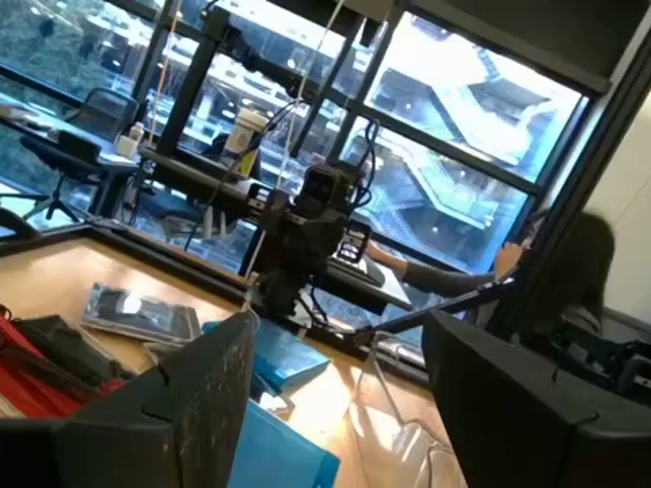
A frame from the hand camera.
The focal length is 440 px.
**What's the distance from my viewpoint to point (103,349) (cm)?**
Estimated at 46.3 cm.

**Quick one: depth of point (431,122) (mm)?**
The depth is 3225 mm.

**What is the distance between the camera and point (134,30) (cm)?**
323.8 cm, roughly.

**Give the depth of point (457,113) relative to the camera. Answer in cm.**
About 320.5 cm from the camera.

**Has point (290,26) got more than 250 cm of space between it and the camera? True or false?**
True

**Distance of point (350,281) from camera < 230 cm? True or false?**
True

